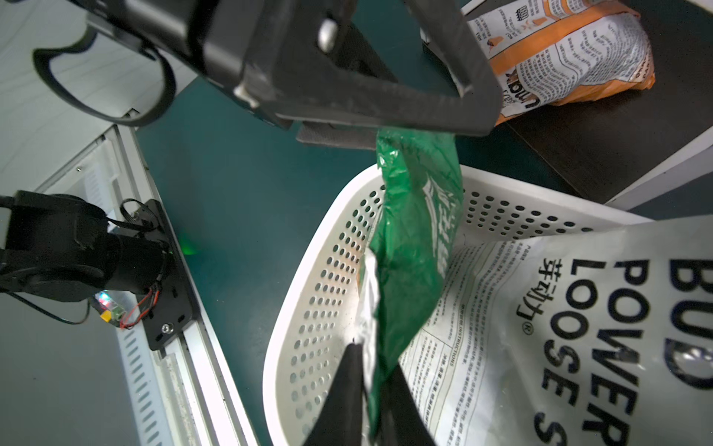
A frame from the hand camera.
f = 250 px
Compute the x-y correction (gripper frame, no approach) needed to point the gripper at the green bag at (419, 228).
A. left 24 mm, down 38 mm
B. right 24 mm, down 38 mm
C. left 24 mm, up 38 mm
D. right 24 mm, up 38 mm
D
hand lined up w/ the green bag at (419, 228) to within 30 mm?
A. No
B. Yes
A
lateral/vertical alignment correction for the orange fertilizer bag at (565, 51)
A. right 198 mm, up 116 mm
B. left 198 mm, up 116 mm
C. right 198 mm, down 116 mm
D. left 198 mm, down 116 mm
A
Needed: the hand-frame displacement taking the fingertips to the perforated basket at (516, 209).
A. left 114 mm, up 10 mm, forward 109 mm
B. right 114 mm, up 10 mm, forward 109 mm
B
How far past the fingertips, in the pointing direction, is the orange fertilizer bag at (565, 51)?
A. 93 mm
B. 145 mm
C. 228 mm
C
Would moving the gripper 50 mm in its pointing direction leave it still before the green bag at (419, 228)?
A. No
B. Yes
A
